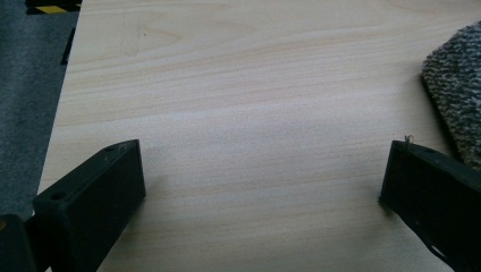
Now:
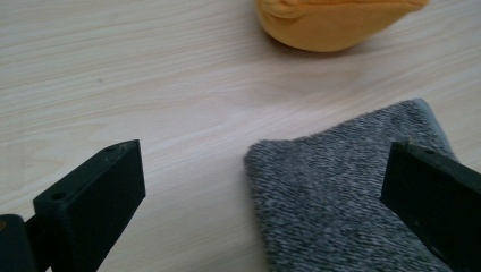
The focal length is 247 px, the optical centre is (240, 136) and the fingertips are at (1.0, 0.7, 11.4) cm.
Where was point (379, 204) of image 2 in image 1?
out of view
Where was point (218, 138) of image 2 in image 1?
[377, 39]
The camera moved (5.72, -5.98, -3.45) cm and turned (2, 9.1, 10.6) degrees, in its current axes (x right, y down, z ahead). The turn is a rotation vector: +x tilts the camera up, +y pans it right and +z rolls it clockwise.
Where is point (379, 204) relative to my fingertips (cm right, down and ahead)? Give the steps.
Match in image 1: out of view, so can't triangulate
Estimated depth ≈ 15.1 cm
Right of the camera = (x − centre x) × depth ÷ focal length = (379 − 240) × 15.1 ÷ 247 = 8.5 cm
Down from the camera = (y − centre y) × depth ÷ focal length = (204 − 136) × 15.1 ÷ 247 = 4.2 cm
Offset = (right, down, depth) − fingertips = (8.5, 4.2, 15.1) − (1.0, 0.7, 11.4) = (7.5, 3.5, 3.7) cm
Between the fingers? no
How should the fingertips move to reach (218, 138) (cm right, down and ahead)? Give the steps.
Match in image 1: (377, 39)
Lens distortion: small
Corrected for the turn = (377, 39) rotated by (-2, -9.1, -10.6) degrees = (311, 36)
Disparity in y = 36 − 138 = -102 px
Pixels from centre = 36 − 136 = -100 px
Depth = (focal length × move down − pixels from centre × move ahead) ÷ disparity = (247 × (-5.98) − (-100) × (-3.45)) ÷ (-102) = (-1477.06 − 345) ÷ (-102) = -1822.06 ÷ (-102) = 17.9 cm
Right of the camera = (x − centre x) × depth ÷ focal length = (218 − 240) × 17.9 ÷ 247 = -1.6 cm
Down from the camera = (y − centre y) × depth ÷ focal length = (138 − 136) × 17.9 ÷ 247 = 0.1 cm
Offset = (right, down, depth) − fingertips = (-1.6, 0.1, 17.9) − (1.0, 0.7, 11.4) = (-2.6, -0.6, 6.5) cm
Between the fingers? no
